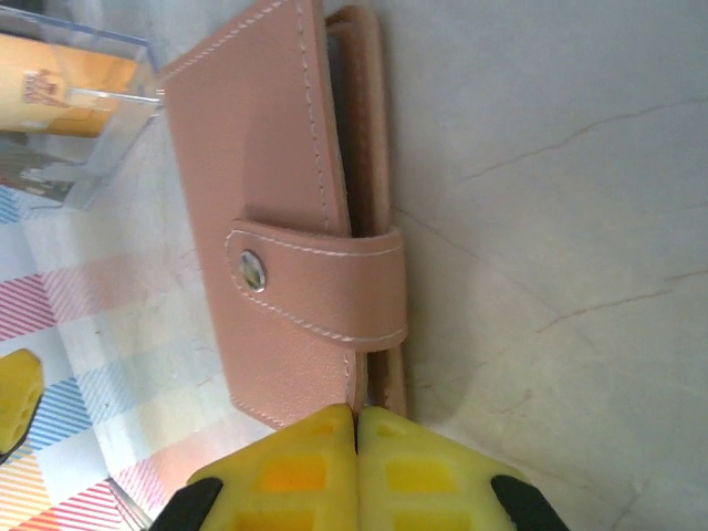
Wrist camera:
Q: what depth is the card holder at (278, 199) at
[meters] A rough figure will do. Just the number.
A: 0.09
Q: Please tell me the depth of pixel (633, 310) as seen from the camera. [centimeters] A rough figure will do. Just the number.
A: 6
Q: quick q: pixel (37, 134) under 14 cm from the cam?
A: No.
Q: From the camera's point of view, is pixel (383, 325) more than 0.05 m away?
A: Yes.
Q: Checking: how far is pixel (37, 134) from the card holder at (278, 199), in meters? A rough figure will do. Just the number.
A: 0.19
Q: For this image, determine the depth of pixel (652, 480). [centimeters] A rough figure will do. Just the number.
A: 7
